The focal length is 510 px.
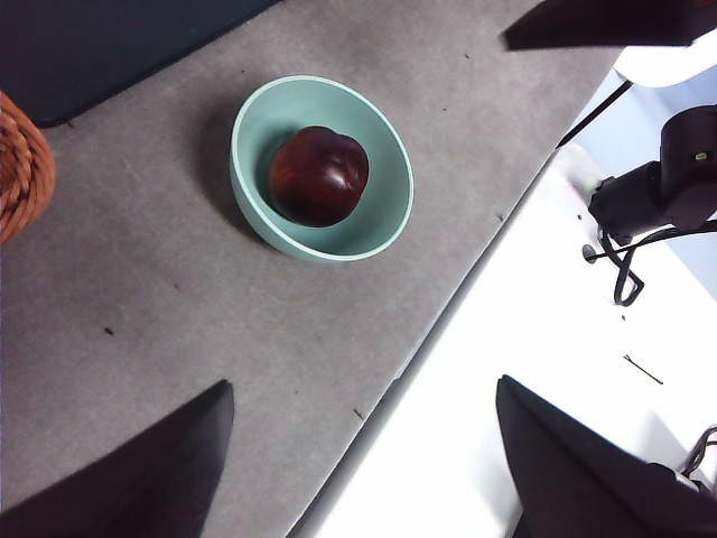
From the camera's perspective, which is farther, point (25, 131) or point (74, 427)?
point (74, 427)

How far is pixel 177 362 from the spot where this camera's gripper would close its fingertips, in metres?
0.202

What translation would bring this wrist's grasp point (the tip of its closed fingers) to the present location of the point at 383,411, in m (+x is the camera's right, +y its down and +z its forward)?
(0.010, 0.068, 0.226)

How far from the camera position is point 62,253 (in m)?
0.277

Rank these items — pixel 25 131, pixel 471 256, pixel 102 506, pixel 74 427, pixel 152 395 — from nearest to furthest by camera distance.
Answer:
pixel 102 506
pixel 25 131
pixel 74 427
pixel 152 395
pixel 471 256

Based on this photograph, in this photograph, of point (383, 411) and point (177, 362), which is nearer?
point (177, 362)

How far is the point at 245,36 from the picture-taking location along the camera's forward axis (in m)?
0.371

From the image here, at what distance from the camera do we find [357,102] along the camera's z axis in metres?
0.341

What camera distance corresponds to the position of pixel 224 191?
33.3 centimetres

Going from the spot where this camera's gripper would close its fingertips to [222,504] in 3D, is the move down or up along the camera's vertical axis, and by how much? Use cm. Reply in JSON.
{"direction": "down", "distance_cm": 10.1}

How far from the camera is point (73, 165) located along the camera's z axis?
29.2 centimetres

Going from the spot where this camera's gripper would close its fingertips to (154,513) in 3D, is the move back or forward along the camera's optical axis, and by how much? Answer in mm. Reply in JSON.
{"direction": "back", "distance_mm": 38}

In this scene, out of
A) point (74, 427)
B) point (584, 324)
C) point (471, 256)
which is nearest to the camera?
point (74, 427)

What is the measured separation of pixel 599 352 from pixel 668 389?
98mm

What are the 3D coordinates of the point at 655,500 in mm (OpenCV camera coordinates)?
(41, 32, 72)

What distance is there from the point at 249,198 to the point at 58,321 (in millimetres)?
118

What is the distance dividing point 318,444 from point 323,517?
0.042 meters

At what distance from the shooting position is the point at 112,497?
0.075 metres

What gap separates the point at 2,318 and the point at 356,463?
215 mm

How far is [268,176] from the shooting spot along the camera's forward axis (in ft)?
1.095

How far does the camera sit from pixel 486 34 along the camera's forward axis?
507 mm

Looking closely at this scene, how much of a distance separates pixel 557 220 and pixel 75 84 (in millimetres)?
401

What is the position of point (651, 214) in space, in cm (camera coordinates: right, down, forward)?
(25.1, -4.9, 45.2)

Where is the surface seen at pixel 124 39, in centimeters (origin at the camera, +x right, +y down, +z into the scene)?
(-15.2, -14.5, 32.2)

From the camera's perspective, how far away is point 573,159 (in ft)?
1.711

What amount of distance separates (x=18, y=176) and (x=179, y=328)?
0.375 feet
